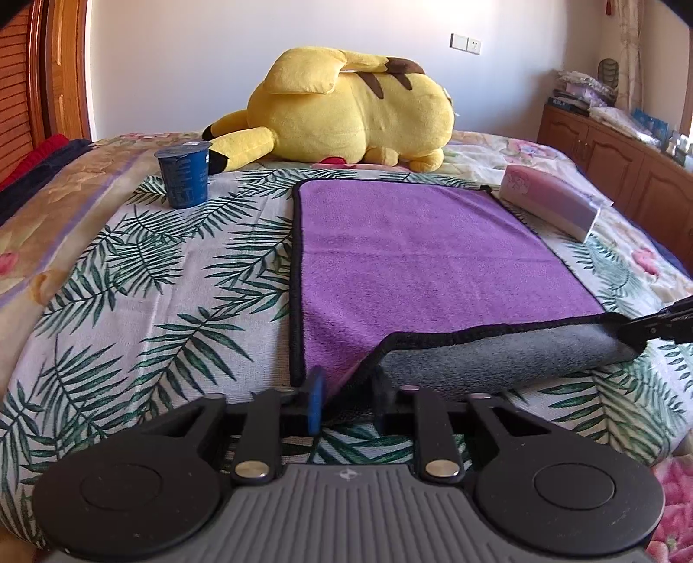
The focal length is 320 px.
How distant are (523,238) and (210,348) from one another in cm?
33.5

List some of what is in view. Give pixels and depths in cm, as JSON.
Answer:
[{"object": "purple towel", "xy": [412, 260], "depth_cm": 26.4}, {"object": "pink-purple tissue pack", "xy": [550, 202], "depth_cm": 38.1}, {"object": "yellow plush toy", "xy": [347, 113], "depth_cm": 47.4}, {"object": "blue cup", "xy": [184, 176], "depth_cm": 29.5}, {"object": "wooden cabinet", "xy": [607, 160], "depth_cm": 104.8}]

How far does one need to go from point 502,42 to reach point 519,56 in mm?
128

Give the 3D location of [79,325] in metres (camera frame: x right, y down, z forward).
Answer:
(-0.197, 0.018, 0.173)

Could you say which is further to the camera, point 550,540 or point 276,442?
point 276,442

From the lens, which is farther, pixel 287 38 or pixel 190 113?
pixel 190 113

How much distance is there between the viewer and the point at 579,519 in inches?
1.45

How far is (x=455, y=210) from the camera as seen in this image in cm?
36.0

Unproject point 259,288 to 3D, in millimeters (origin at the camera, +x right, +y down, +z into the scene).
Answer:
(-63, -8, 220)

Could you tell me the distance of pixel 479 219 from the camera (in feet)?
1.15

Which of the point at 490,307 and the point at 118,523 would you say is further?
the point at 490,307

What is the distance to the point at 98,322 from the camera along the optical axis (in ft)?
0.58

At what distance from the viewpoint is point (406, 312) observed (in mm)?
213

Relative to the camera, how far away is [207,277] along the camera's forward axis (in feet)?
0.75

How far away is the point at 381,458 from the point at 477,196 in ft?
1.27

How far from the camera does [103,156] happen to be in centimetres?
44.8

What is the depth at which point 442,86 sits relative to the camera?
132.0 centimetres

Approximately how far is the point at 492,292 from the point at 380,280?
9.3cm
